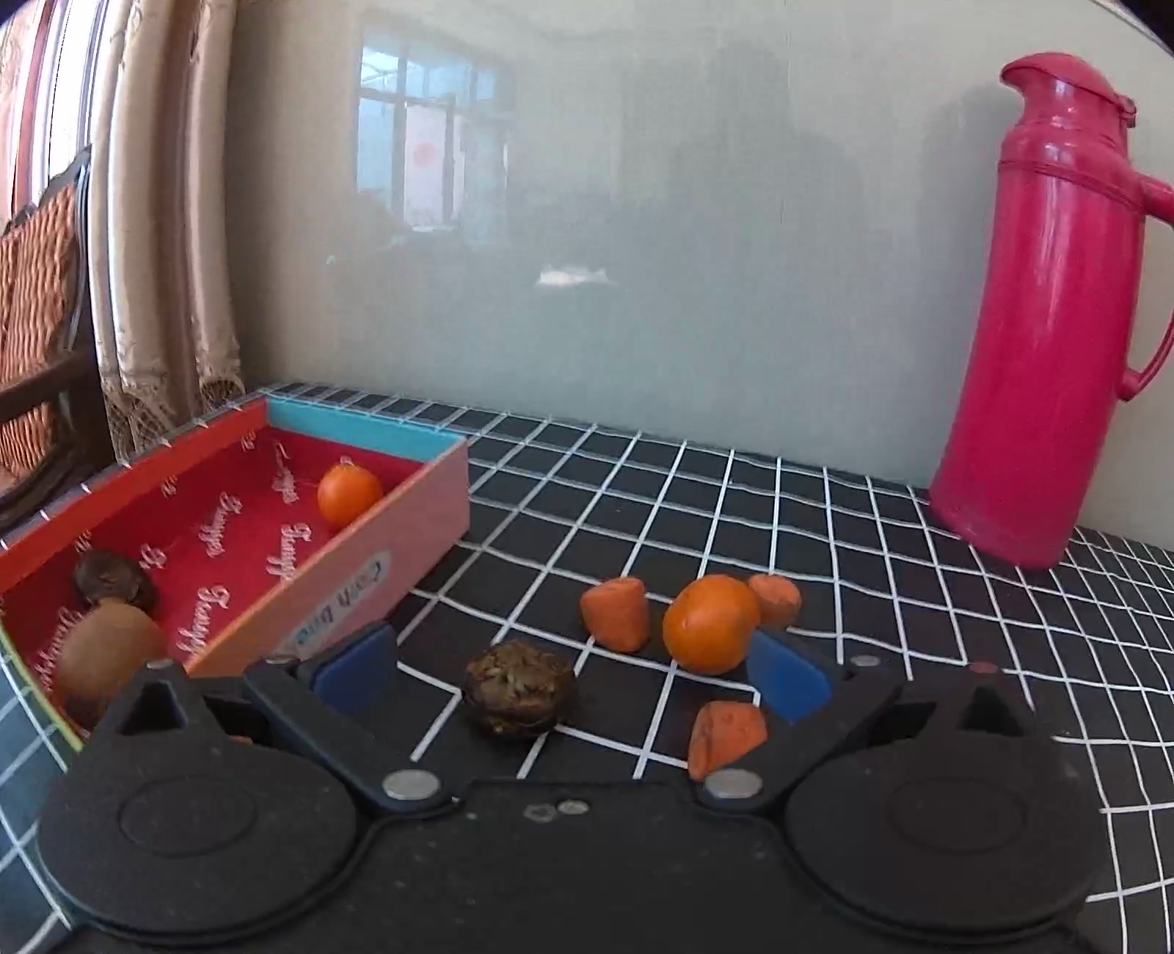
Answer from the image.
Q: Knock the dark wrinkled fruit at (520, 686) into the small orange chunk at (726, 737): which way does the small orange chunk at (726, 737) go on camera, left or right?
A: right
Q: If this photo were mirrored horizontally, would the small orange chunk at (726, 737) appear to the left or right of the dark wrinkled fruit at (520, 686)?
A: left
